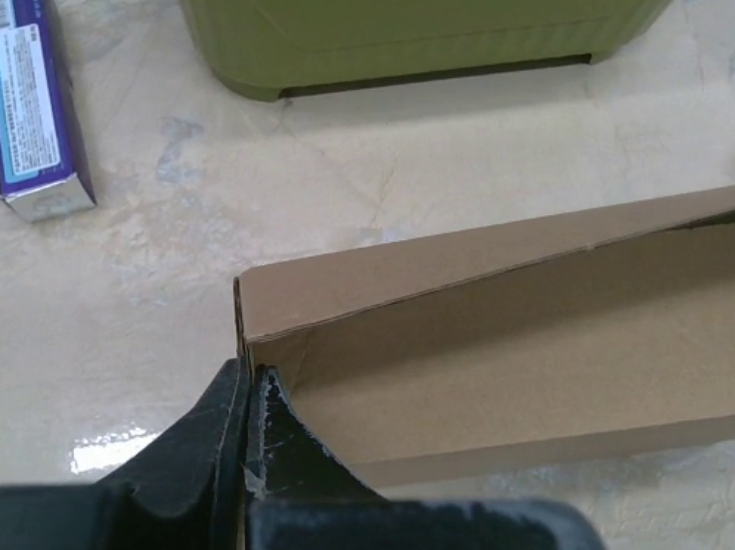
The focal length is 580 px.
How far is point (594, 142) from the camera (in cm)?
40.6
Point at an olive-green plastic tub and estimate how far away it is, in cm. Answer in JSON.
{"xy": [300, 5], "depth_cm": 32.4}
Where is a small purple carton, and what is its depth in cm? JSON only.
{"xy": [45, 182], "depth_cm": 35.6}
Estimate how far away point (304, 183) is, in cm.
39.7
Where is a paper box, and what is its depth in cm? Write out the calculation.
Pixel: (582, 335)
Edge pixels: (487, 228), (525, 465)
Apparent span = sqrt((525 - 487)^2 + (465 - 228)^2) = 240 px
Actual span: about 7.3 cm
Depth = focal length * actual span / apparent span = 580 * 7.3 / 240 = 17.6 cm
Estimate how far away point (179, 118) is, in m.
0.42
